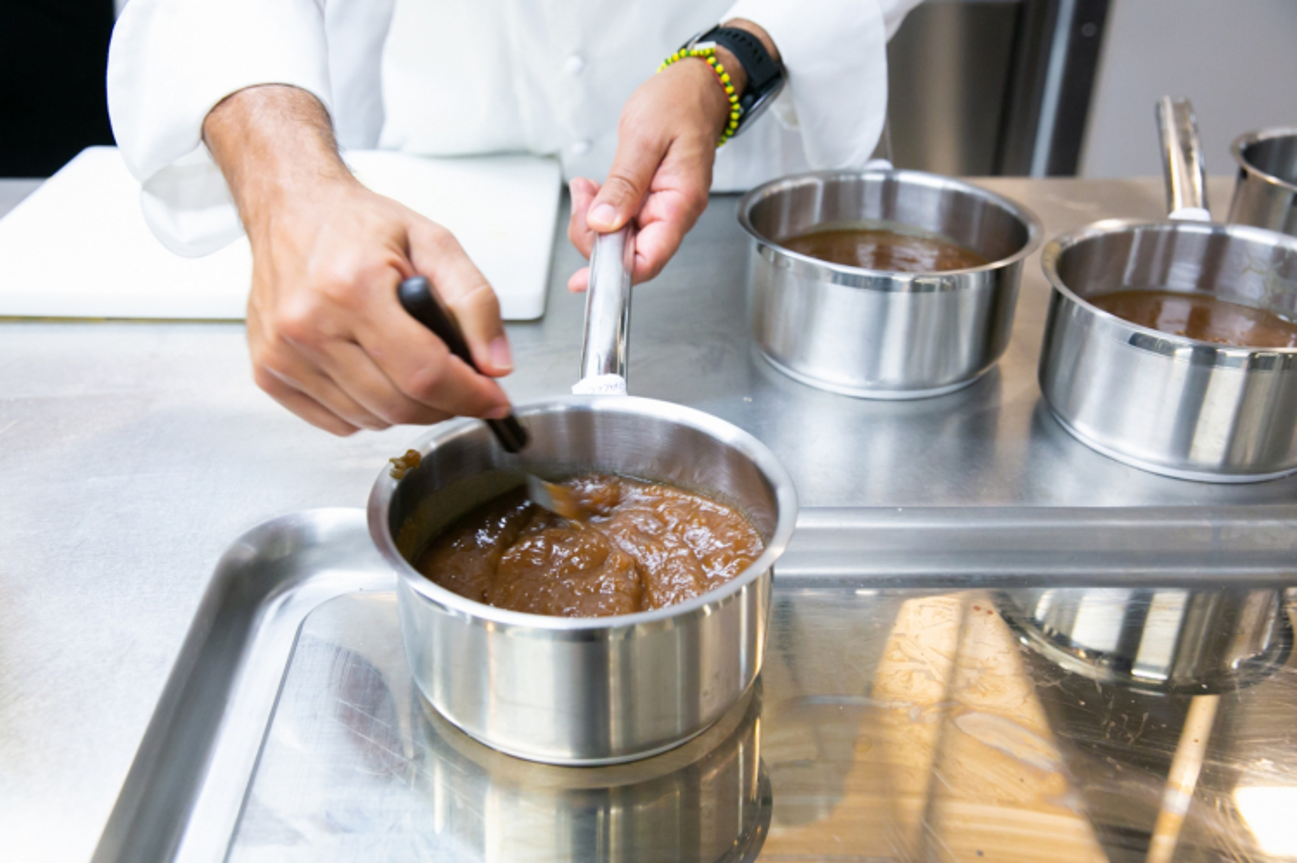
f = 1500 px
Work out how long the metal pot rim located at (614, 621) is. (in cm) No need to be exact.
15
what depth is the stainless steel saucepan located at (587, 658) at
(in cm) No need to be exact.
50
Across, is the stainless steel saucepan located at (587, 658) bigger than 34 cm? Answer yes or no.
No.
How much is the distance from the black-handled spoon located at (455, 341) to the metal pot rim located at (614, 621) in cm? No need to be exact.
12
